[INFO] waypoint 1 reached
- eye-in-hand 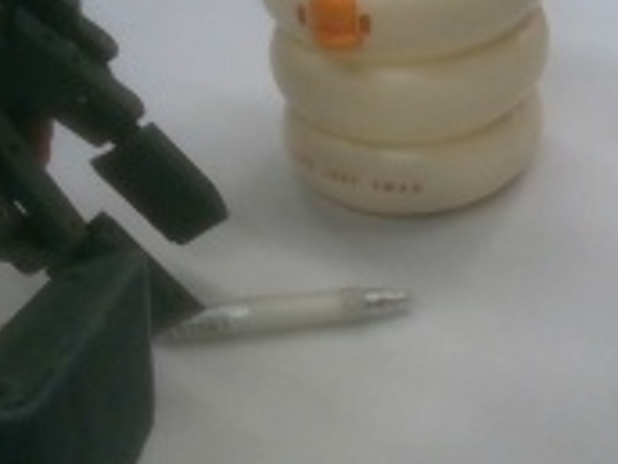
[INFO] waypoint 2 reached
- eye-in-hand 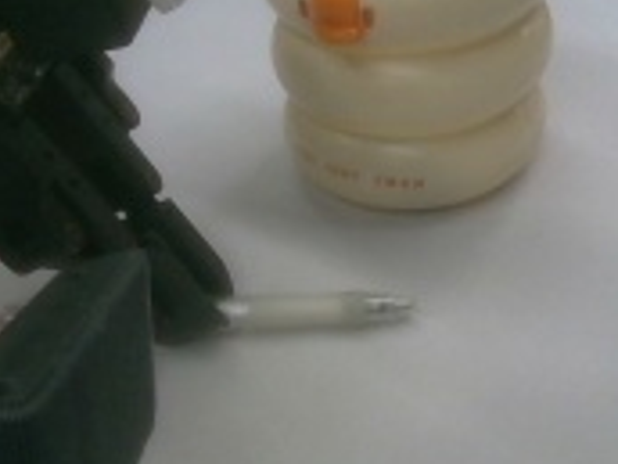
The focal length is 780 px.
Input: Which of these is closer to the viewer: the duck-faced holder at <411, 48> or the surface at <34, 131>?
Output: surface at <34, 131>
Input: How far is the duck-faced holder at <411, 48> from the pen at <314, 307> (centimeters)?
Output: 8.8
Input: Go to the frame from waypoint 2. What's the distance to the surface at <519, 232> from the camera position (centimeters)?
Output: 28.0
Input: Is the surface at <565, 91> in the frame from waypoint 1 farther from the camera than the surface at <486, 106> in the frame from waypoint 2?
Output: yes
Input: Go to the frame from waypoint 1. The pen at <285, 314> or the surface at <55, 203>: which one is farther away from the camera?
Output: pen at <285, 314>
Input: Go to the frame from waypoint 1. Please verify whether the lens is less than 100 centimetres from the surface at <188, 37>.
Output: yes
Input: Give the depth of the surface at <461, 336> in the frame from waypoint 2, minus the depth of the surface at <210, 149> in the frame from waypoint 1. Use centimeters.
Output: -10.0
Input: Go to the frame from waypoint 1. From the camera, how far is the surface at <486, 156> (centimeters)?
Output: 27.8
